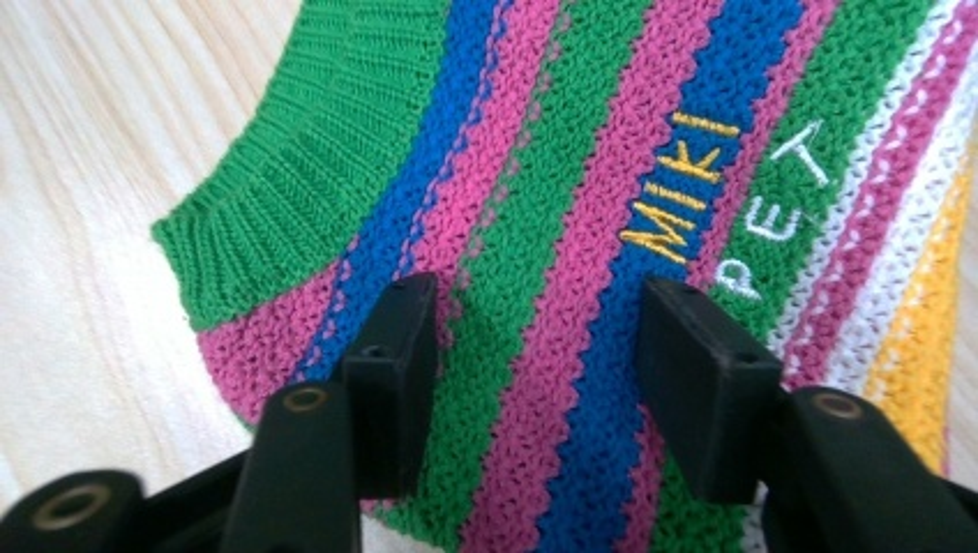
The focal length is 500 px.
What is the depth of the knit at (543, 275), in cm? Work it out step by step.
Physical size ≈ 15.2 cm
Edges: (178, 275), (951, 275)
Size in the image = 951 − 178 = 773 px
Depth = focal length × physical size / size in the image = 500 × 15.2 / 773 = 9.8 cm
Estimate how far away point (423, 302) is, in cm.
8.3
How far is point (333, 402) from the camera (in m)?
0.063
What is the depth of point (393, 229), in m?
0.098
